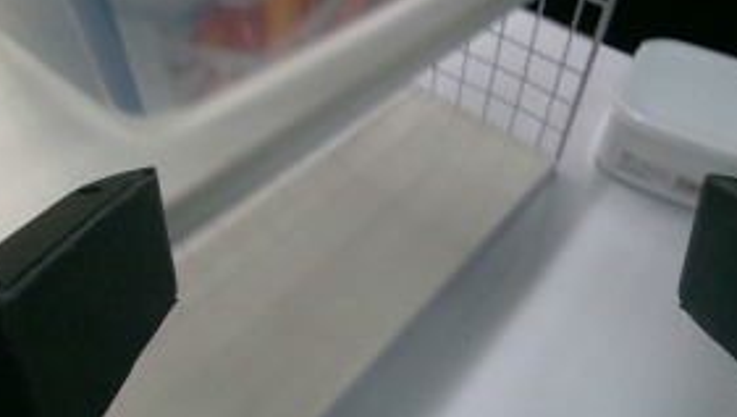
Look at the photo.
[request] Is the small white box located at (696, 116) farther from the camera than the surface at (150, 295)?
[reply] Yes
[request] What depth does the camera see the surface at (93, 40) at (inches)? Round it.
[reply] 5 inches
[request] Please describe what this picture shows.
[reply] Two dark gripper fingers frame a pale flat board with a wire grid at its far end, beside a translucent bin with colourful contents and a white lidded container on a white surface.
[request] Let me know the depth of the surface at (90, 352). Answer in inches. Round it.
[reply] 3 inches
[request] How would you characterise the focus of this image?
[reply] The scene is noticeably blurred, while the gripper fingers have sharper edges.
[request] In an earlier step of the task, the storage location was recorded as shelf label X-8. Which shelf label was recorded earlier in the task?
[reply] Shelf label X-8.
